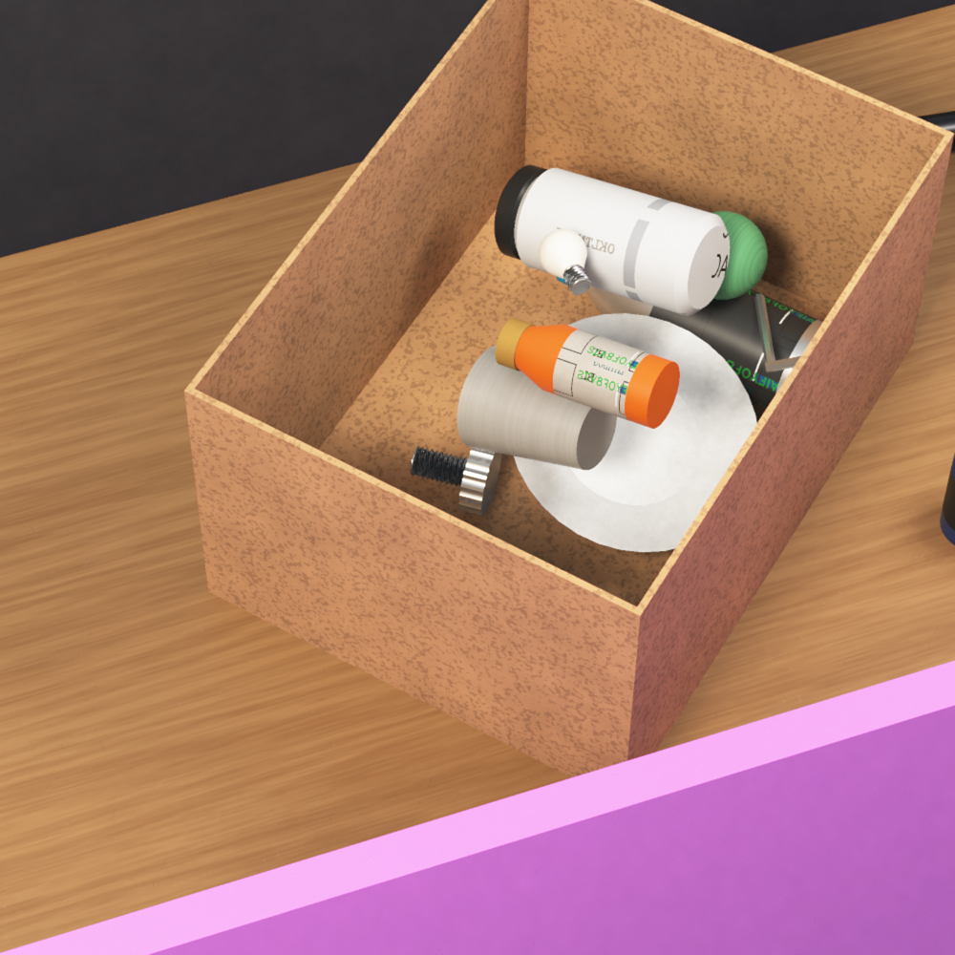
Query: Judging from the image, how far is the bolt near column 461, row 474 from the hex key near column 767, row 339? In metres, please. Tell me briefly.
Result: I'd say 0.2 m.
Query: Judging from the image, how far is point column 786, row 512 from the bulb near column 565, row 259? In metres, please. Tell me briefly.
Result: I'd say 0.2 m.
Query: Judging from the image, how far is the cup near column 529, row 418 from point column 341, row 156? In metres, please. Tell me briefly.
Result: I'd say 0.7 m.
